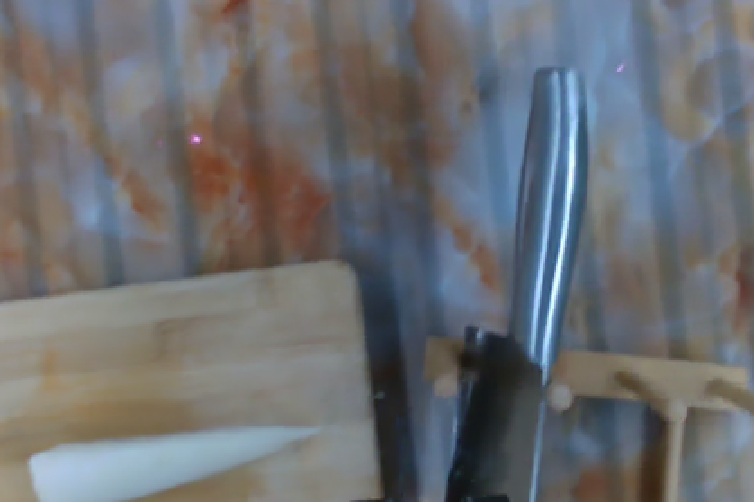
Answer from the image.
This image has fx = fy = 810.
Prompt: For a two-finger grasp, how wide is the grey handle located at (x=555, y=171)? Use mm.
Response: 26 millimetres

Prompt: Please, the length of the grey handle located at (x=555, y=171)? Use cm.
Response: 11.9 centimetres

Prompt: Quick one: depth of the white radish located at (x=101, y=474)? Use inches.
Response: 14.9 inches

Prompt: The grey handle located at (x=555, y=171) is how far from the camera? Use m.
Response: 0.322 metres

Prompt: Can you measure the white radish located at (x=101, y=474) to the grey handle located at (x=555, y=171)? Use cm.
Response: 24.7 centimetres

